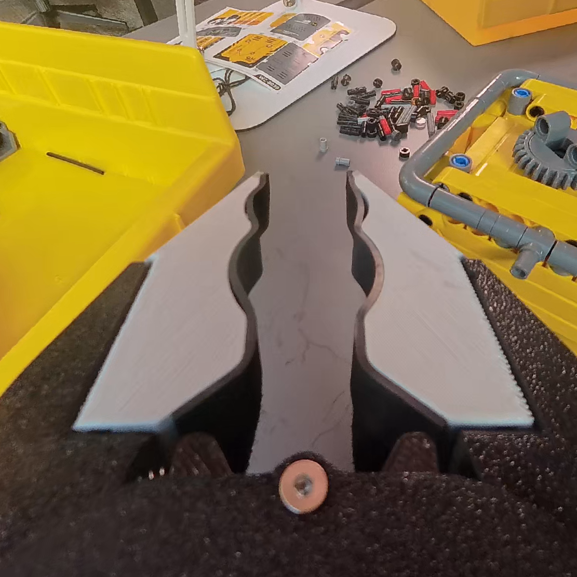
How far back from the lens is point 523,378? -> Approx. 2.8 inches.
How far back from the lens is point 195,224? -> Approx. 4.3 inches.
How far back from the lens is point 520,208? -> Approx. 4.6 inches.
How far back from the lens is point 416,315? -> Approx. 3.2 inches.
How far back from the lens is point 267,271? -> Approx. 9.8 inches.
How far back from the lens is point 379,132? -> Approx. 11.7 inches.
